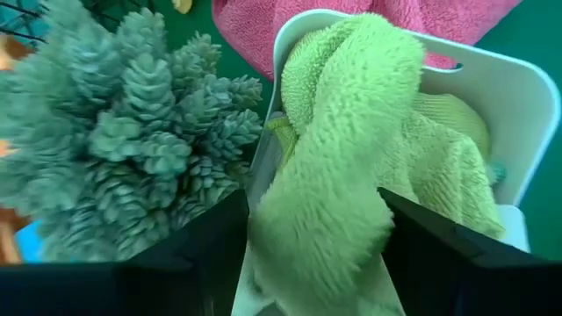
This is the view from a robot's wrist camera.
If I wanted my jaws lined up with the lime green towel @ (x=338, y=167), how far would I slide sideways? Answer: right by 0.6 cm
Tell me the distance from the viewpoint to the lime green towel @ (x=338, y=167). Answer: about 8.1 cm
